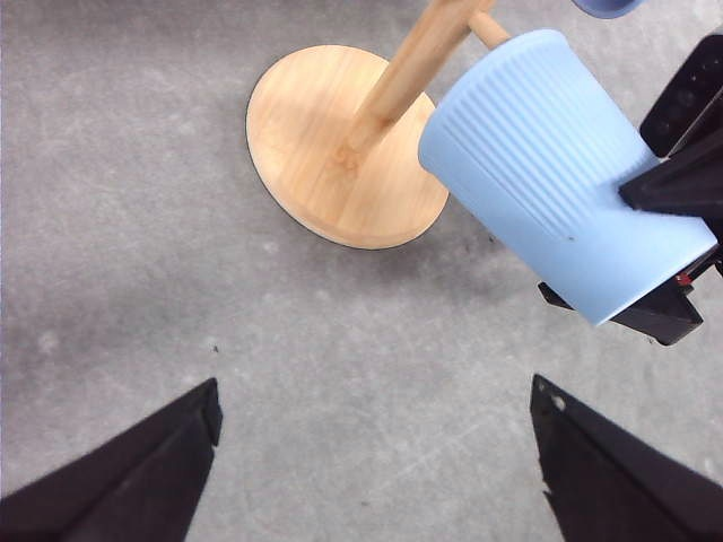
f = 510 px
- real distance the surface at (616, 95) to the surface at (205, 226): 43.2 cm
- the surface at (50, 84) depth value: 29.3 cm
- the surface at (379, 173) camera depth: 35.1 cm
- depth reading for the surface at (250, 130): 33.1 cm
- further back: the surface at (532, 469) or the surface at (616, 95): the surface at (616, 95)
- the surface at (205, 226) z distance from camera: 30.6 cm
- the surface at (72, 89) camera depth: 29.8 cm
